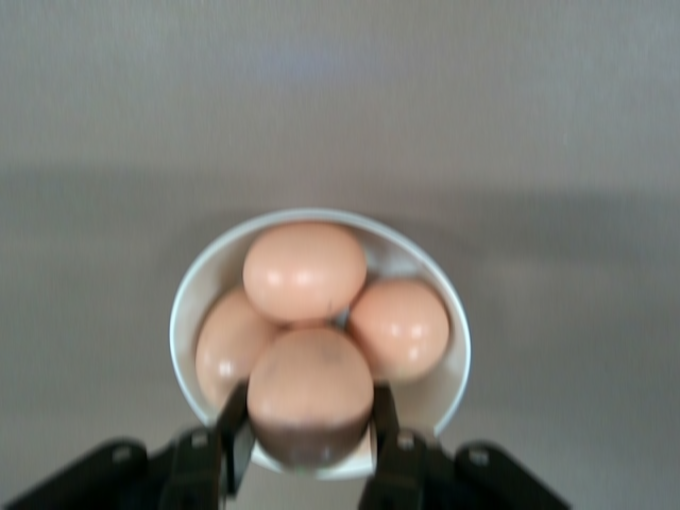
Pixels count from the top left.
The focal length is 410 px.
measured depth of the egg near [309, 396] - 5.2 inches.
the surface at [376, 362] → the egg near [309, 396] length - 1.4 inches.
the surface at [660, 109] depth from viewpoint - 6.7 inches.
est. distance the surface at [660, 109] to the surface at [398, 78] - 4.3 inches.
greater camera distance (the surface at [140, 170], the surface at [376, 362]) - The surface at [140, 170].
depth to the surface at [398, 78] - 6.7 inches.
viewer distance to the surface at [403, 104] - 6.8 inches.
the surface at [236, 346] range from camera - 6.4 inches.
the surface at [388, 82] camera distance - 6.7 inches.
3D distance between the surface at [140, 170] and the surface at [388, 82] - 4.7 inches.
